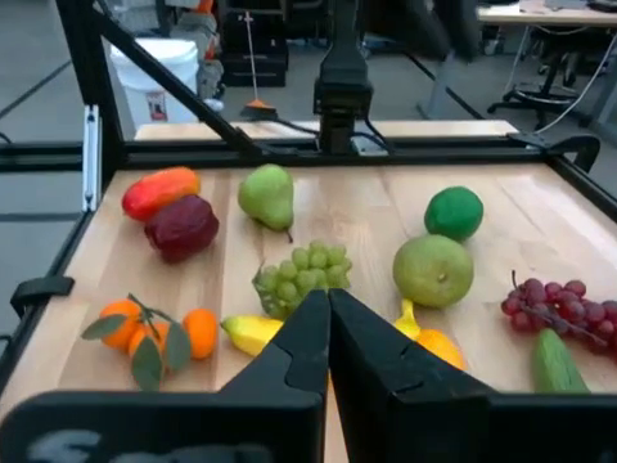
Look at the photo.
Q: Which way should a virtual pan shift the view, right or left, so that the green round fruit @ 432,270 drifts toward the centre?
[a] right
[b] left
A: [a] right
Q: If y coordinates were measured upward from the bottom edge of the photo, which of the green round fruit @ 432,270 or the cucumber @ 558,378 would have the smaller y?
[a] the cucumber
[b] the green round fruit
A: [a] the cucumber
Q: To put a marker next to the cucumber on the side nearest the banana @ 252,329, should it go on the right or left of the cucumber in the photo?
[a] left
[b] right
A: [a] left
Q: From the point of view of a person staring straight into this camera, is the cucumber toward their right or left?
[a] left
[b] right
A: [a] left
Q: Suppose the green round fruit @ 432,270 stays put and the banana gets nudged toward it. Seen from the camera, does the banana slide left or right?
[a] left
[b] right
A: [b] right
